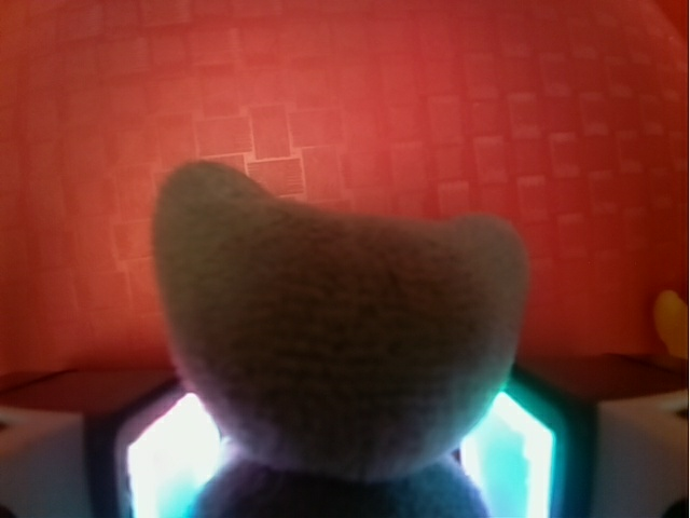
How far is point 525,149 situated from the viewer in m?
0.070

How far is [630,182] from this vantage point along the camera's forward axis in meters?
0.072

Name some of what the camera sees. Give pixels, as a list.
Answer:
- plush [346, 325]

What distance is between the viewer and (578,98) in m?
0.071

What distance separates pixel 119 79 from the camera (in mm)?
66

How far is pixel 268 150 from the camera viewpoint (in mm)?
68

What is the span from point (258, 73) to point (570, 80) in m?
0.065

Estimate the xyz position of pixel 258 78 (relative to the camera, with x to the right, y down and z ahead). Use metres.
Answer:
(-0.014, -0.036, 0.068)

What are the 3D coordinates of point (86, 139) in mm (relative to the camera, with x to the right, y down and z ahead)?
(-46, -24, 65)

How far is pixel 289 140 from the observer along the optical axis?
0.225 ft

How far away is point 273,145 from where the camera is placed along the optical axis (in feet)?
0.225

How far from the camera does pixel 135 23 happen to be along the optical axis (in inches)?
2.60

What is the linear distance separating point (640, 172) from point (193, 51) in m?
0.098

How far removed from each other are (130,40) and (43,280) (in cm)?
5.0

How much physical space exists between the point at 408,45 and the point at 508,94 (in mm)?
23
